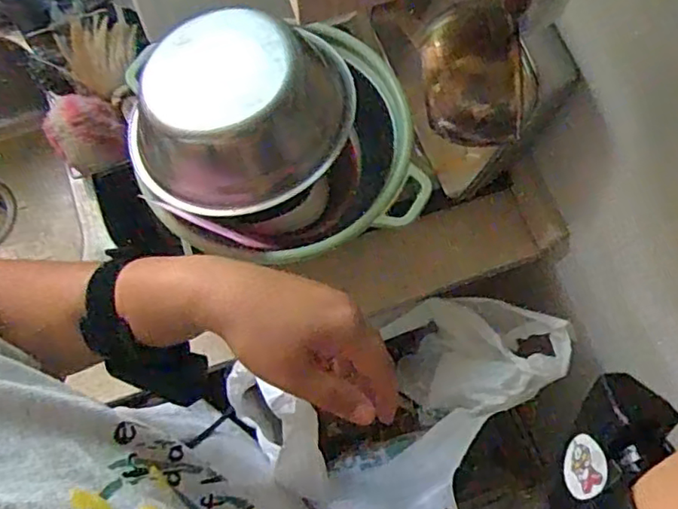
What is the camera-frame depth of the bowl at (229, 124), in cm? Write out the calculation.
Edge pixels: (130, 121), (354, 120)
Actual size across the view ≈ 17.7 cm
Size in the image = √((354 − 130)² + (121 − 120)²) = 224 px
Focal length ≈ 600 px
Distance from the camera = focal length × actual size ÷ size in the image = 600 × 17.7 ÷ 224 = 47.4 cm
